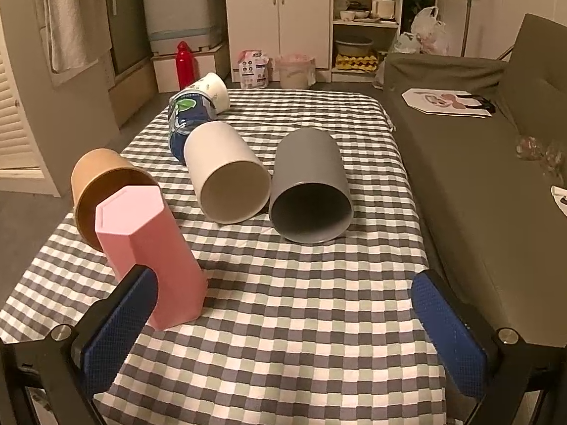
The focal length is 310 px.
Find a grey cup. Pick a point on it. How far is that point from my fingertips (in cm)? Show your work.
Where the fingertips would meet: at (288, 264), depth ≈ 12.9 cm
Grey cup: at (309, 199), depth ≈ 30.9 cm
Forward = object depth − fingertip depth = 30.9 − 12.9 = 18.0 cm
Right of the fingertips ≈ 2.3 cm
Down from the fingertips ≈ -1.7 cm
Straight-line distance = √(forward² + right² + down²) = √(18.0² + 2.3² + (-1.7)²) = 18.2 cm
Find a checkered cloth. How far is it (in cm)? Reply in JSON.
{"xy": [306, 376], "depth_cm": 17.1}
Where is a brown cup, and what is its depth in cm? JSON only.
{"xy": [103, 170], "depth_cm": 22.3}
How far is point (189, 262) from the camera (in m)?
0.20
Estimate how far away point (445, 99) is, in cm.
102.3
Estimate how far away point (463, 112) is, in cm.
94.4
